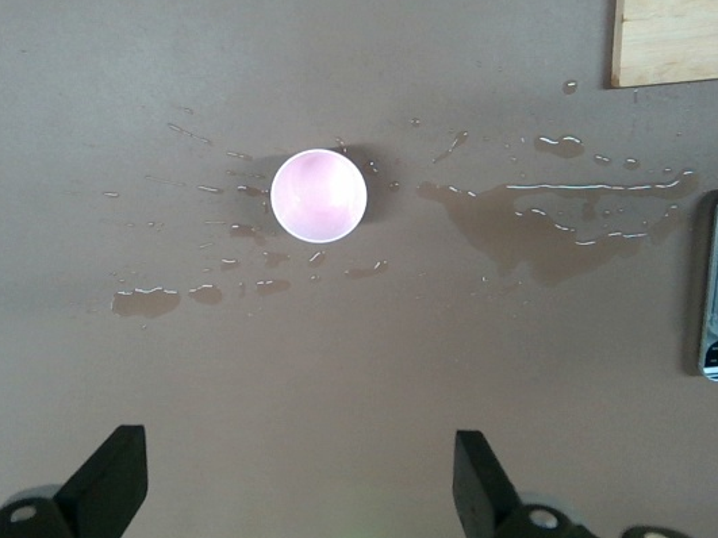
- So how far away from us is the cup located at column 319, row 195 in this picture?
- It's 49.8 cm away.
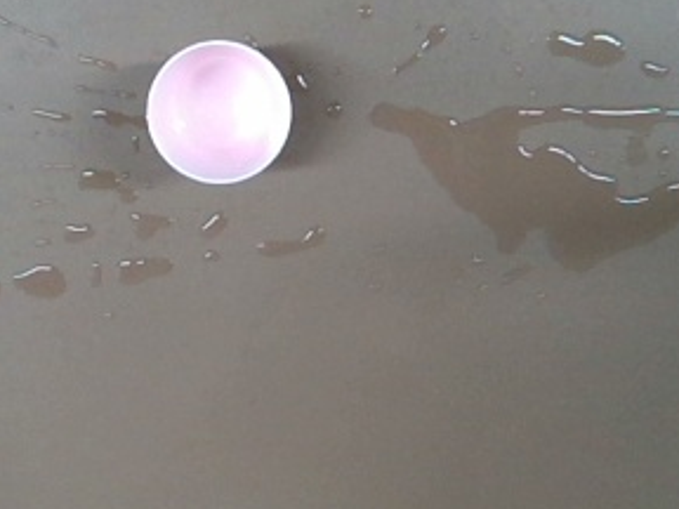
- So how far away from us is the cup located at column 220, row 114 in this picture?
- It's 55.1 cm away.
